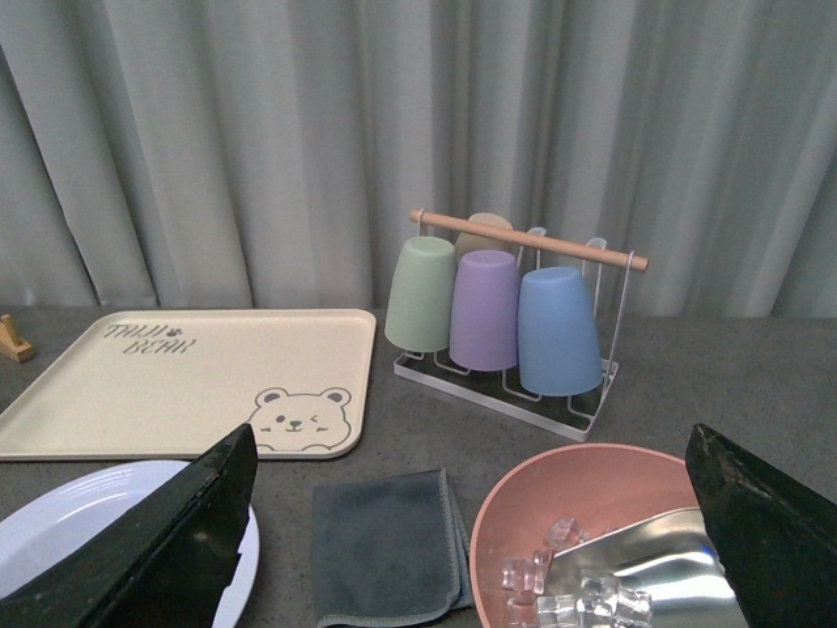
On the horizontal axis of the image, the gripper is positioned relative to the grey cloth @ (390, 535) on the right.
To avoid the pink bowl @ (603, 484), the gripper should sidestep left.
